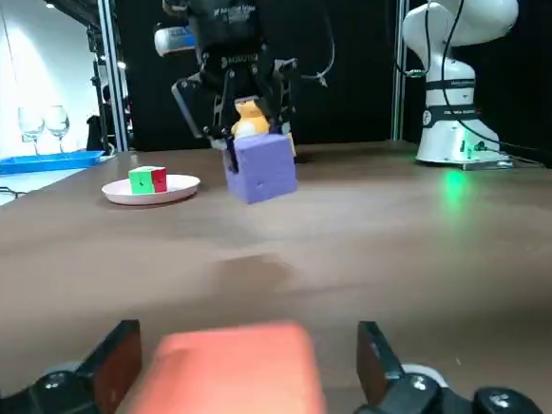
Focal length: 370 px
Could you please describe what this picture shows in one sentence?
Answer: A robot gripper holds a purple block above a brownish table, with a small colourful cube on a plate nearby, a white robot arm in the background, and a reddish-orange object between gripper jaws in the foreground.
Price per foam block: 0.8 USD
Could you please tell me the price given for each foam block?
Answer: 0.8 USD
What's the camera depth reading for the spot at pixel (530, 336)?
Answer: ~257 mm.
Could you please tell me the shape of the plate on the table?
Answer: The plate is round.
